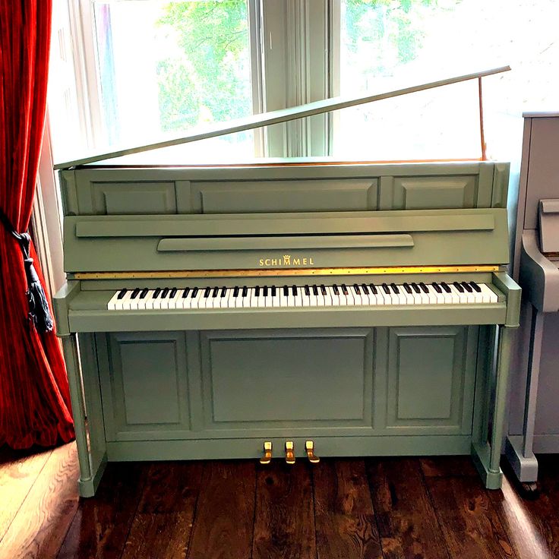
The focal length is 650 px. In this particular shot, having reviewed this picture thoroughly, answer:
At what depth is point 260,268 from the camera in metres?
2.36

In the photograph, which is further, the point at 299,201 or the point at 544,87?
the point at 544,87

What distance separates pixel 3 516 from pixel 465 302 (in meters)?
1.87

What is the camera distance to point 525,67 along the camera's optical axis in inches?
113

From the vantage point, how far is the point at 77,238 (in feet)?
7.81

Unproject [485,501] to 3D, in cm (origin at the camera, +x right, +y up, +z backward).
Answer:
(78, -84, -243)

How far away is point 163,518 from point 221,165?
133 centimetres

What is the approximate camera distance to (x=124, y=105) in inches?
121

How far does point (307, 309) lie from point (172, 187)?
69 centimetres

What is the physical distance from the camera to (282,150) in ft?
9.86

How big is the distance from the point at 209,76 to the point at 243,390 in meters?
1.47

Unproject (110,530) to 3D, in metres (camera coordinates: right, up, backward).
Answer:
(-0.61, -0.90, -2.32)

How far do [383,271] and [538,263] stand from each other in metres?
0.54

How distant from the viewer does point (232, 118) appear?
3074mm

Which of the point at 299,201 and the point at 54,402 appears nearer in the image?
the point at 299,201

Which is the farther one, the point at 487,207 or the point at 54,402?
the point at 54,402

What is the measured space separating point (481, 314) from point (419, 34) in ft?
4.73

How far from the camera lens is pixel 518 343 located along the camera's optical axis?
2.57 metres

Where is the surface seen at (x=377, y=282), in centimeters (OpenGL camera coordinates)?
(36, -1, -238)

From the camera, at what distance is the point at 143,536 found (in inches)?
89.8

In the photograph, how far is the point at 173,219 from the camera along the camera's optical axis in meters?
2.39
